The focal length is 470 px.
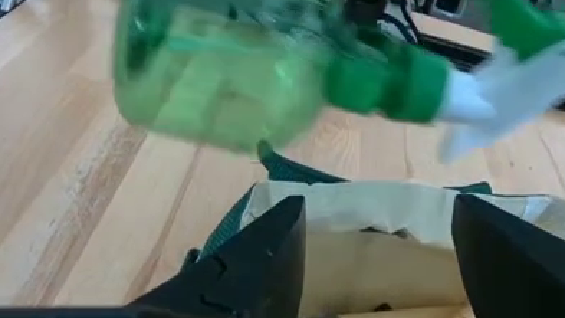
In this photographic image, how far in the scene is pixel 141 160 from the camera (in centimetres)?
38.4

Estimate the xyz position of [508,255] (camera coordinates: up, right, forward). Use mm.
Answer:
(-16, 38, 76)

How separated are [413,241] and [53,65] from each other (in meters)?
0.371

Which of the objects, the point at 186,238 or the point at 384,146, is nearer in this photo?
the point at 186,238

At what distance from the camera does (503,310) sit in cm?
7.9

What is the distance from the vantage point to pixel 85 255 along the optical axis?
317 mm

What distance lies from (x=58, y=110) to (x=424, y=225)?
1.051 ft

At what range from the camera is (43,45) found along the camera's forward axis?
0.463m

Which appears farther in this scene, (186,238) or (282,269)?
(186,238)

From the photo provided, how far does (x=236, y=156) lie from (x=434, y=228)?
21.7cm

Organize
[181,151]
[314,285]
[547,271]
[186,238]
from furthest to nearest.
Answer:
[181,151] > [186,238] > [314,285] > [547,271]

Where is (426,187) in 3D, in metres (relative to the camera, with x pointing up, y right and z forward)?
(-0.015, 0.073, 0.229)

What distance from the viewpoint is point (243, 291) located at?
65 millimetres

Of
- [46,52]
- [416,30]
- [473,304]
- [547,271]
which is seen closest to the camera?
[547,271]

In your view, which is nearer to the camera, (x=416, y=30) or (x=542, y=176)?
(x=542, y=176)

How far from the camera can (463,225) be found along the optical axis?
97mm

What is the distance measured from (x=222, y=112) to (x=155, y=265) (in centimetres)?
19.4

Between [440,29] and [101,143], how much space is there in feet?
1.695

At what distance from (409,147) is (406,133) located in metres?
0.024

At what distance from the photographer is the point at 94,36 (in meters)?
0.490

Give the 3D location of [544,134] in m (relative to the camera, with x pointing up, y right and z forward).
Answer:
(0.030, 0.324, 0.545)

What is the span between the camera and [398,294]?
257 millimetres

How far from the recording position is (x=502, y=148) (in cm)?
50.1
